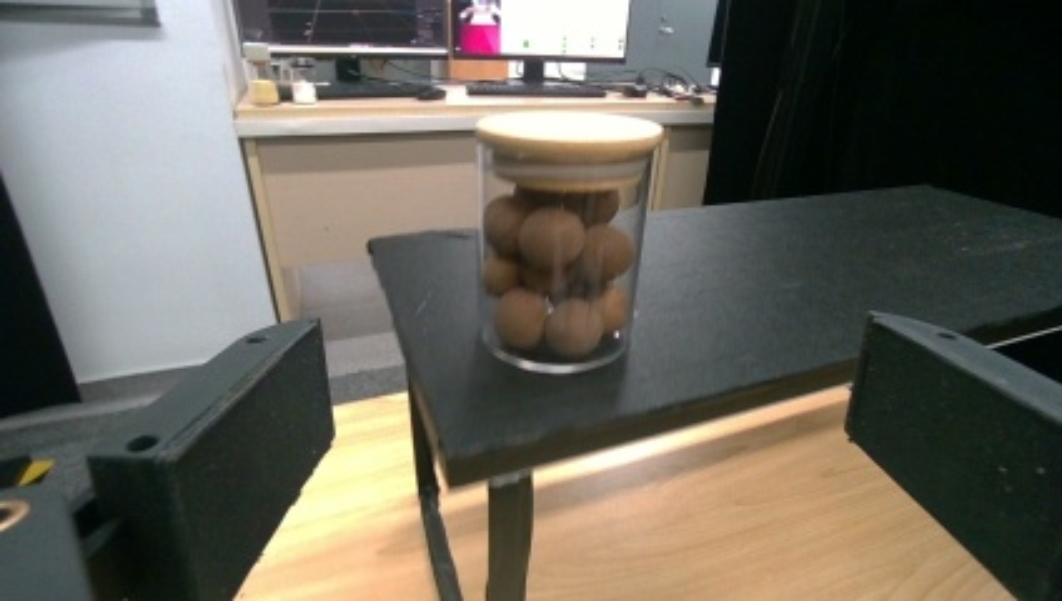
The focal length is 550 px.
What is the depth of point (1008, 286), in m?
0.294
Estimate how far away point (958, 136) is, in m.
1.256
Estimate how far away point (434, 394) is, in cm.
19.9
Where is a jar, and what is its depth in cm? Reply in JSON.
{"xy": [564, 159], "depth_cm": 18.3}
